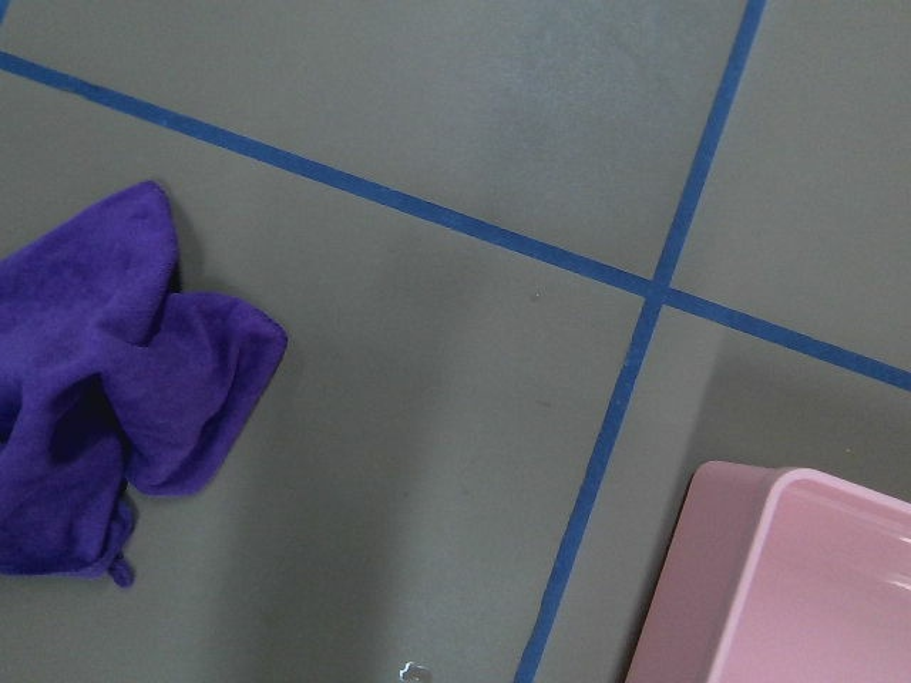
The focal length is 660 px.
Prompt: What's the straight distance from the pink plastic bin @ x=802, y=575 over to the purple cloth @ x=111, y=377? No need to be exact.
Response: Estimated: 0.36 m.

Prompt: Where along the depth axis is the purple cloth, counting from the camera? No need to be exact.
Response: Depth: 0.28 m.

